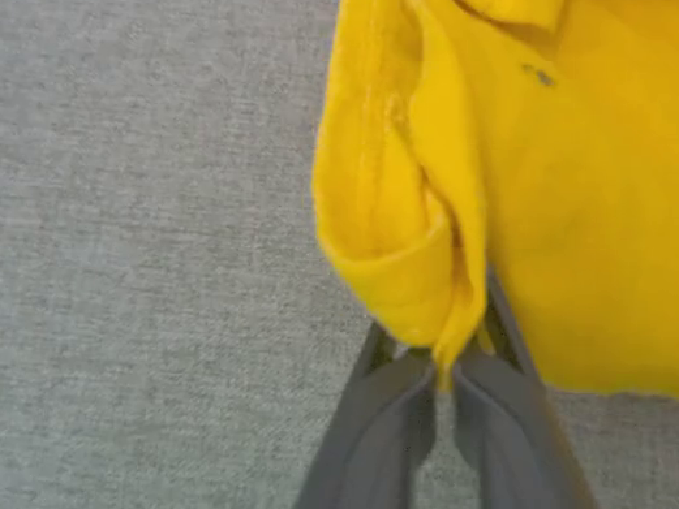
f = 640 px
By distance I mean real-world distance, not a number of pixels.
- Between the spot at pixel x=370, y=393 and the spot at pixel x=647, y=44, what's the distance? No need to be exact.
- 114 mm
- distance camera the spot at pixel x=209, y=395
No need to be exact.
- 136 mm
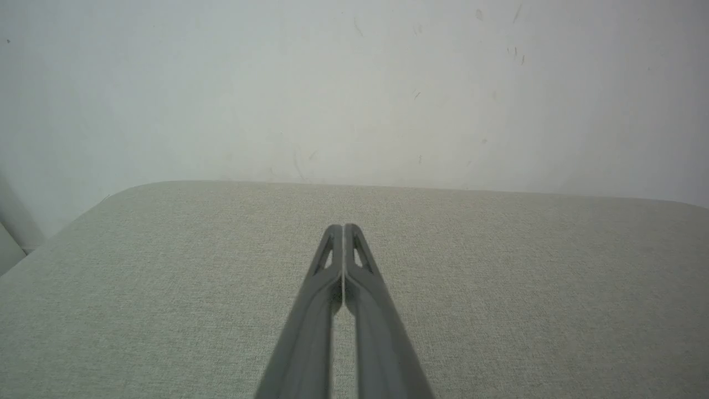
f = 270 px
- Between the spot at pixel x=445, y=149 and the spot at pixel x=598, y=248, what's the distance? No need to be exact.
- 323 mm
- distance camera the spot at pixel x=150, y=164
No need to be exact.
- 605 mm
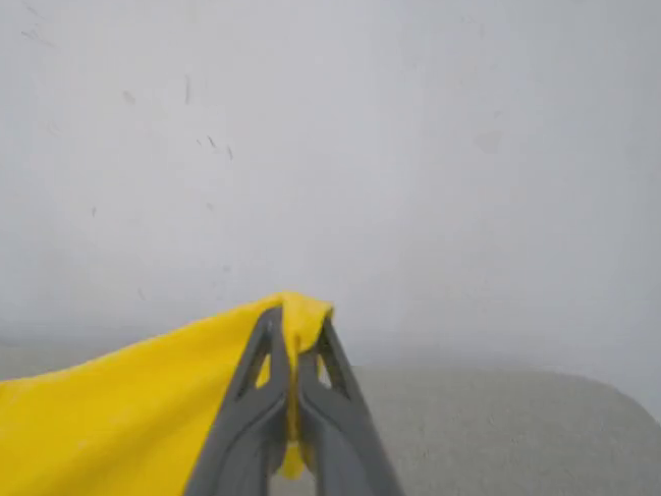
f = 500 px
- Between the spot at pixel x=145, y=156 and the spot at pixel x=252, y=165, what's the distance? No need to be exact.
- 117 mm
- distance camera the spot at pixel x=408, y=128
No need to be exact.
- 491 mm
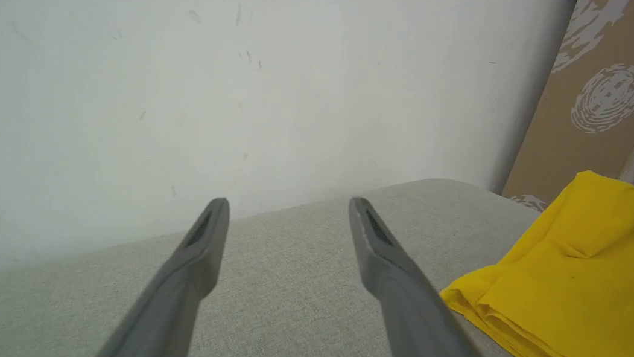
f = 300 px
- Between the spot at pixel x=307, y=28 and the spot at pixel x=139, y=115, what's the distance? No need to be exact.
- 282 mm
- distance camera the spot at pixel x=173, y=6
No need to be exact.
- 354 mm
